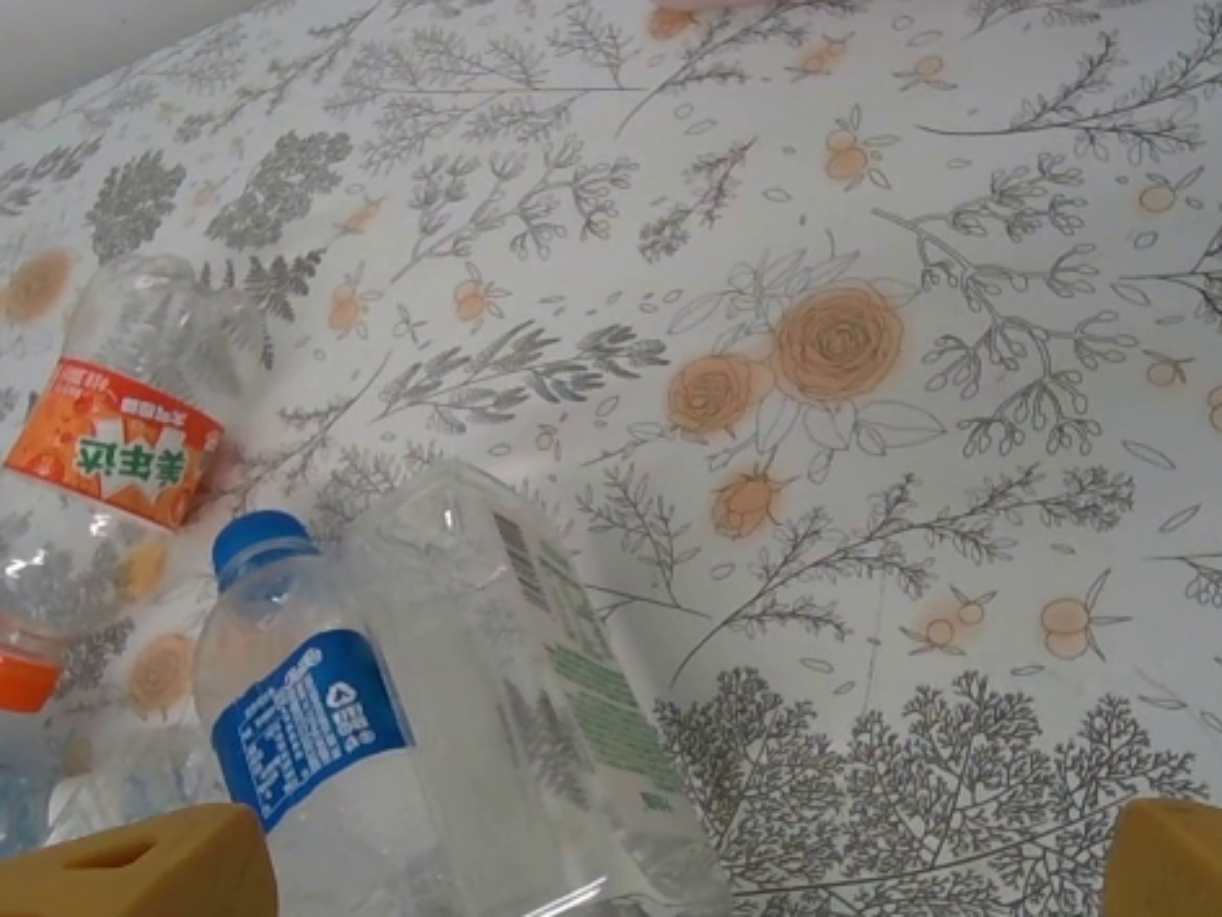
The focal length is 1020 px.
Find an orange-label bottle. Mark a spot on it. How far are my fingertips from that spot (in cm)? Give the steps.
Where the fingertips would meet: pixel (690, 854), depth ≈ 9.4 cm
Orange-label bottle: pixel (107, 439), depth ≈ 33.1 cm
Ahead = object depth - fingertip depth = 33.1 - 9.4 = 23.7 cm
Right of the fingertips ≈ -18.9 cm
Down from the fingertips ≈ -4.8 cm
Total distance = √(ahead² + right² + down²) = √(23.7² + (-18.9)² + (-4.8)²) = 30.7 cm
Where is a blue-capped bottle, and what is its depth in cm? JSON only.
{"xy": [299, 705], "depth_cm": 25.6}
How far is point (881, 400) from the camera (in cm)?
29.1
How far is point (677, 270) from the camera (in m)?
0.336
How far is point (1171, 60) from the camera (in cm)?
29.7
